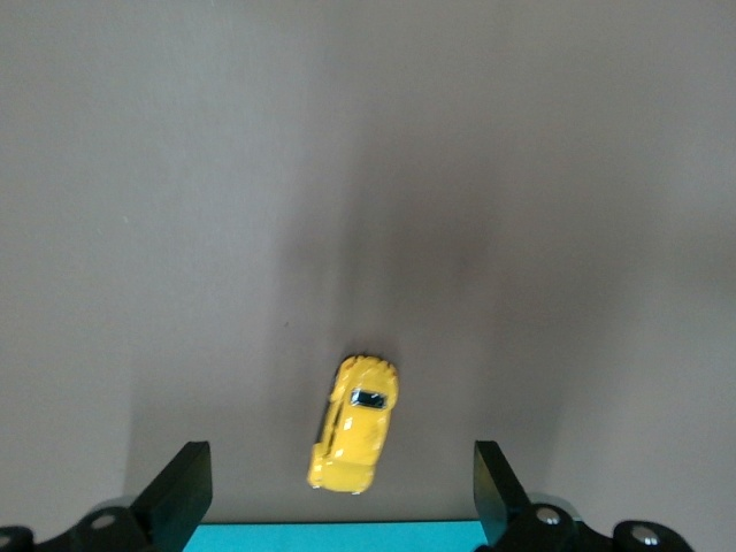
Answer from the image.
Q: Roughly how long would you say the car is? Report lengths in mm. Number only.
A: 105
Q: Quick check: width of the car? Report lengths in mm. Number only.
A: 45
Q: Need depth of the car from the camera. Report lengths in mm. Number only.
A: 309
